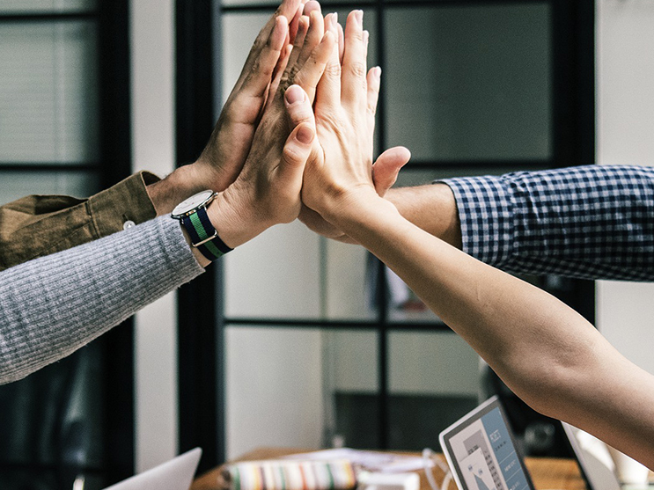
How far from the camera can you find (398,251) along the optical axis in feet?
3.37

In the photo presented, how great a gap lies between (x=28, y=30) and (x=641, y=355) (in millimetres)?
2680

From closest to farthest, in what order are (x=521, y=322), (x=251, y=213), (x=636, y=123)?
(x=521, y=322) < (x=251, y=213) < (x=636, y=123)

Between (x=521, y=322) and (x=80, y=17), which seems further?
(x=80, y=17)

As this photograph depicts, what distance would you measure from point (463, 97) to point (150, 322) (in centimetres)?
148

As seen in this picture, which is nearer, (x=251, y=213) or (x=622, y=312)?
(x=251, y=213)

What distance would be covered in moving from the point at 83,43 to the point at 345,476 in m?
2.21

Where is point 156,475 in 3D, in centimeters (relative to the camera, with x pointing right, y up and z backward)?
(-24, -32, -122)

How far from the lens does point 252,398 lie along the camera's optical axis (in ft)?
11.8

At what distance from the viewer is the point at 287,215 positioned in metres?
1.30

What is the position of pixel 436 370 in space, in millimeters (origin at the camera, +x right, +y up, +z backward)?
(421, -485, -3384)

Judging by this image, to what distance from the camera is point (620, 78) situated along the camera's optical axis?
10.5 ft

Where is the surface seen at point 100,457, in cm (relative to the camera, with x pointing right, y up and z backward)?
(-91, -85, -355)

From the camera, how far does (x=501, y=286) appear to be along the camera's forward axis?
933 millimetres

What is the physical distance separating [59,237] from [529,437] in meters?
2.42

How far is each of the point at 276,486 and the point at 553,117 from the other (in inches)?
72.4

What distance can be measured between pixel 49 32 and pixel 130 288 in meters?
2.83

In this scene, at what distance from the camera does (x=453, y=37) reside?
3311mm

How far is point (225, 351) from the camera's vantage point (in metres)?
3.54

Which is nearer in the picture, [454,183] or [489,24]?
[454,183]

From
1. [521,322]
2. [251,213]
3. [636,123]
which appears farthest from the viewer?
[636,123]

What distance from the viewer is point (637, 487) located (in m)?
2.04

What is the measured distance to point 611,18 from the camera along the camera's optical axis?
10.5 feet
